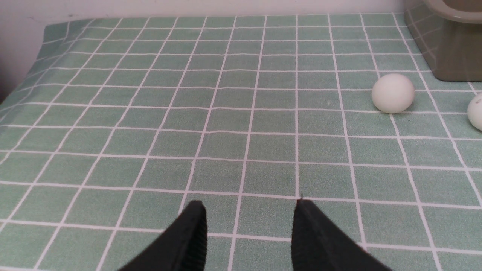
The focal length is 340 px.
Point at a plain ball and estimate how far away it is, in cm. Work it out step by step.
Position in the image: (394, 89)
Endpoints: (393, 73), (393, 113)
Size in the image = 113 - 73 = 40 px
True size ≈ 4.0 cm
Depth = focal length · true size / size in the image = 340 · 4.0 / 40 = 34.0 cm
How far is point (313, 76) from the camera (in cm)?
41.8
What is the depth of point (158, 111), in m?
0.384
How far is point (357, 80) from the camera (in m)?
0.406
